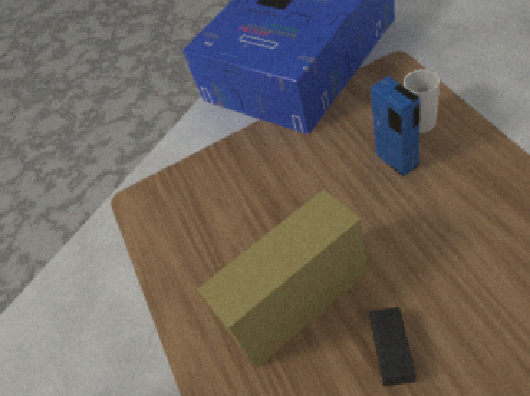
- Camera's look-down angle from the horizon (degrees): 50
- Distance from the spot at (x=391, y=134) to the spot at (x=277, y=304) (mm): 182
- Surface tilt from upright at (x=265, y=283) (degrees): 90
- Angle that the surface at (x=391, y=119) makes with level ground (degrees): 90
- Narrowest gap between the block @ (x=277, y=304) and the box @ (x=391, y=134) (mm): 90
